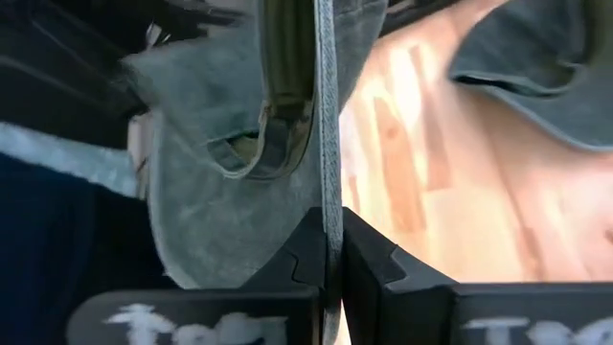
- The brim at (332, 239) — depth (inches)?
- Estimated at 3.4 inches.
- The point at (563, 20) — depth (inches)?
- 14.1 inches or so.
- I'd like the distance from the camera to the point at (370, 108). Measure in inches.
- Close to 19.8 inches.
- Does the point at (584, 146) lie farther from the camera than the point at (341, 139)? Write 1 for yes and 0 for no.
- 0
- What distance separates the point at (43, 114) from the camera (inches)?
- Somewhere near 70.7 inches.
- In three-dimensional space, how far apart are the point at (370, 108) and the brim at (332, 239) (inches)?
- Somewhere around 17.6 inches.
